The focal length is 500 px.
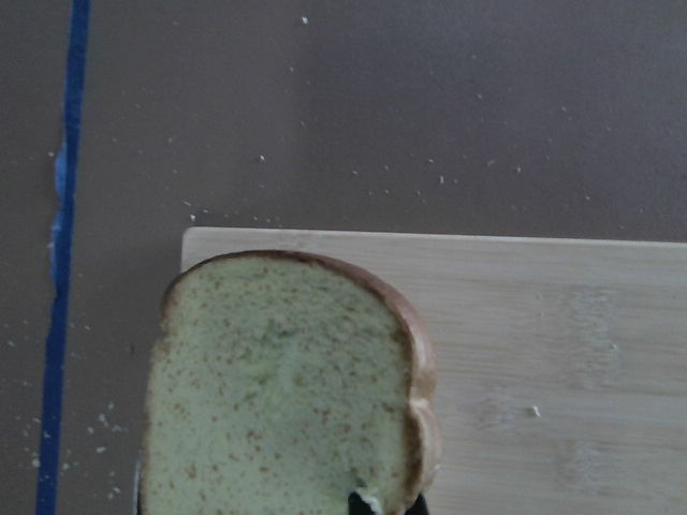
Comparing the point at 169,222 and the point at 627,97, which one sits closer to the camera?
the point at 627,97

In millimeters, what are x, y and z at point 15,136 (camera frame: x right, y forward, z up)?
(-160, 240, 58)

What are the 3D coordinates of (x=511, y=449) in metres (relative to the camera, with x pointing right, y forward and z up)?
(0.063, 0.188, -0.073)

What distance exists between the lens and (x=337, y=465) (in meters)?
0.147

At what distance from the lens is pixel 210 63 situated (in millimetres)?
227

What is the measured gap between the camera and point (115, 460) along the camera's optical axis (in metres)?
0.231

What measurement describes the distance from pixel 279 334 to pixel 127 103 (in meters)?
0.146

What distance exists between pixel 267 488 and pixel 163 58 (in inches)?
7.49

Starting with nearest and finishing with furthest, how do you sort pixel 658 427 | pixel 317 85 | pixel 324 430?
pixel 324 430
pixel 658 427
pixel 317 85

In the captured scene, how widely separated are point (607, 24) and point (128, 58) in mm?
211

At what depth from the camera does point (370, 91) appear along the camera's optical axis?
216 millimetres

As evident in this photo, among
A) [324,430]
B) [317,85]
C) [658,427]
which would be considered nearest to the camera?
[324,430]

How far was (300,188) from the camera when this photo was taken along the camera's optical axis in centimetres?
22.0

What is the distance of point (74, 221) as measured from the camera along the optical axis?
0.770 feet

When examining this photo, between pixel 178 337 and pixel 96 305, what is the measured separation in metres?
0.089

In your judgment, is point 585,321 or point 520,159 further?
point 520,159

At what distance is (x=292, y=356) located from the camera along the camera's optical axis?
0.156 meters

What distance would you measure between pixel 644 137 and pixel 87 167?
0.245 m

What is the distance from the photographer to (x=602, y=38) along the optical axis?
0.666 ft

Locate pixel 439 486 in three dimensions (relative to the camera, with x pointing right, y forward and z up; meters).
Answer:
(0.036, 0.190, -0.089)

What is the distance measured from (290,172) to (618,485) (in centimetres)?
18.0

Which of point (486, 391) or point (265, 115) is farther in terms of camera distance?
point (265, 115)

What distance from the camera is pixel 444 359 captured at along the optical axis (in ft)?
0.631
